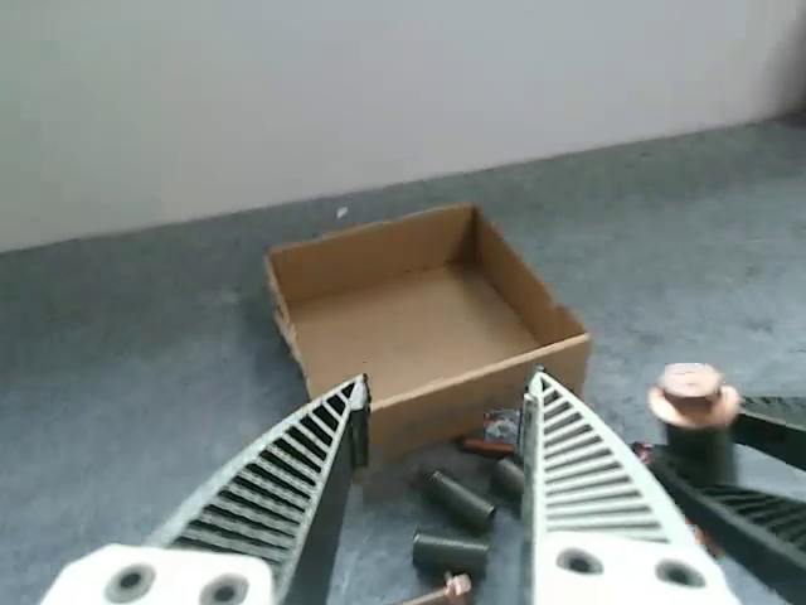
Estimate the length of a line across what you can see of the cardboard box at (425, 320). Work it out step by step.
Real span ≈ 16.1 cm
Opposite edges: (301, 365), (540, 280)
Apparent span = √((540 − 301)² + (365 − 280)²) = 254 px
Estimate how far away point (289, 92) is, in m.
0.452
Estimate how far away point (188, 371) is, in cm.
37.6
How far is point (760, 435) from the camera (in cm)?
16.0
